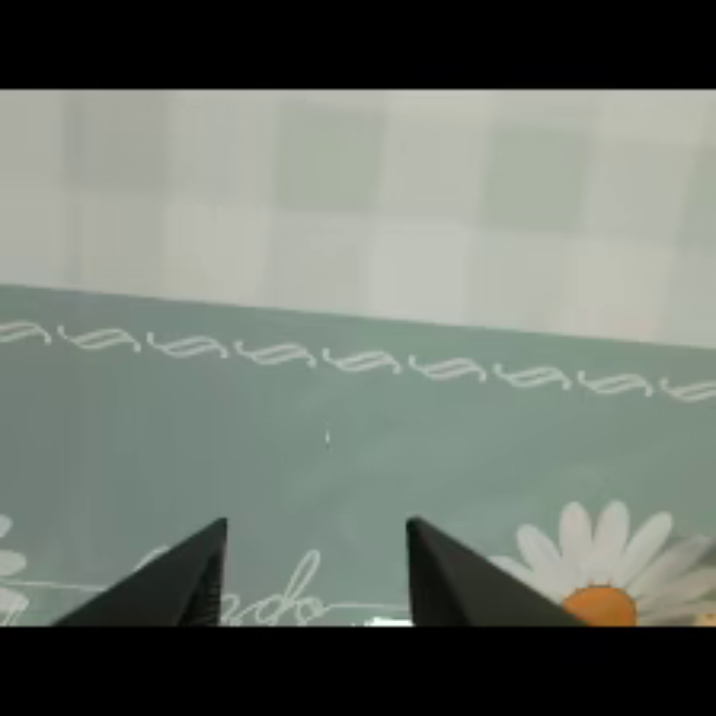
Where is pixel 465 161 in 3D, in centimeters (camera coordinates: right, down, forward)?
(6.1, -9.4, 29.0)

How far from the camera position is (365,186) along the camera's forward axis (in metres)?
0.291

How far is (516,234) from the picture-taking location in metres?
0.299

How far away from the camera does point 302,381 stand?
0.312 meters

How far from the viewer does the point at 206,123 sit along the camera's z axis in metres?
0.282

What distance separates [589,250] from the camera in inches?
11.94

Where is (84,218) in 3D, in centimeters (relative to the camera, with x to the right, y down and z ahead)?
(-9.0, -7.1, 29.0)

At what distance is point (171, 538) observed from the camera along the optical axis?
0.333 m

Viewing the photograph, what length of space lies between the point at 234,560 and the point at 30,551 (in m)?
0.093

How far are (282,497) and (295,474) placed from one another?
0.012 meters

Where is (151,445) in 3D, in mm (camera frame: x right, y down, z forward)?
(-69, 21, 320)

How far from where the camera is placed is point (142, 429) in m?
0.318

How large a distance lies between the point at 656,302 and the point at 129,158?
22.4 centimetres

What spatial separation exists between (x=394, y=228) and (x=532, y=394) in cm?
9.4

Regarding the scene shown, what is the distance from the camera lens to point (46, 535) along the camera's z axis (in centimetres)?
33.1

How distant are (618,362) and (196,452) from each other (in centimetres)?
18.7

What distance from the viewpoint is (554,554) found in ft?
1.103

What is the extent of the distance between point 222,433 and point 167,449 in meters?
0.025
